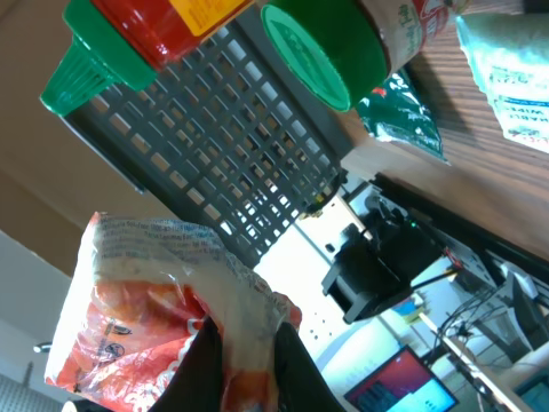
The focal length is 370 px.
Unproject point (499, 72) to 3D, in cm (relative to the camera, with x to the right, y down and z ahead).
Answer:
(10.0, -6.0, 17.1)

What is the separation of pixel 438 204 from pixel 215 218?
30.5 centimetres

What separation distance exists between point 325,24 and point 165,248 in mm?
115

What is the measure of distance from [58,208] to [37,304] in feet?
6.345

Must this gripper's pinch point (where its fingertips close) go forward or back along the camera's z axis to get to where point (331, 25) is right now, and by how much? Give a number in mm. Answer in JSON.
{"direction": "forward", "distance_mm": 59}

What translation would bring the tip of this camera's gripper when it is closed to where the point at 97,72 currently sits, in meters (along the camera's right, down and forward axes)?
(-0.063, -0.087, 0.045)

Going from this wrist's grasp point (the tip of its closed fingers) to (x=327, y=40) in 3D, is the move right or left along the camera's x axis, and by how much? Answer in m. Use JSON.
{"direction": "right", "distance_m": 0.028}

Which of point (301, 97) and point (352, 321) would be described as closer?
point (352, 321)

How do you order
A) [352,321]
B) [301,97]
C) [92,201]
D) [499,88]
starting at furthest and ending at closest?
[92,201] > [301,97] > [352,321] > [499,88]

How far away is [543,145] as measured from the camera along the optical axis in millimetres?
188

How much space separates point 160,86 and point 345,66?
37.8 cm

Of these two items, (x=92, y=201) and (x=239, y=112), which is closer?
(x=239, y=112)

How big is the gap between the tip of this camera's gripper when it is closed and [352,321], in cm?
39.1

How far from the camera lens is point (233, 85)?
50.9 cm

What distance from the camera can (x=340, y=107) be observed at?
0.636 ft

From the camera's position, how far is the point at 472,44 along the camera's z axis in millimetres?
175

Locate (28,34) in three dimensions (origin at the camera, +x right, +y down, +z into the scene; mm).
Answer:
(-519, -360, 740)

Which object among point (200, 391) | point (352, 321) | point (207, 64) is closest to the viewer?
point (200, 391)

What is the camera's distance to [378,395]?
60.51 inches

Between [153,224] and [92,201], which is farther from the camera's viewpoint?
[92,201]

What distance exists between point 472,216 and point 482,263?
5.1 cm

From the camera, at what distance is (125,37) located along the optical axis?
0.130 metres

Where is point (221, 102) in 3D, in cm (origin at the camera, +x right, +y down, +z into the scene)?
(-7.5, -14.4, 51.0)

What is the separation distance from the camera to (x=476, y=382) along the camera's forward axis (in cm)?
155.8

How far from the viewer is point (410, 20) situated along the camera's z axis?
159 millimetres

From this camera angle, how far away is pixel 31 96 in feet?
2.602
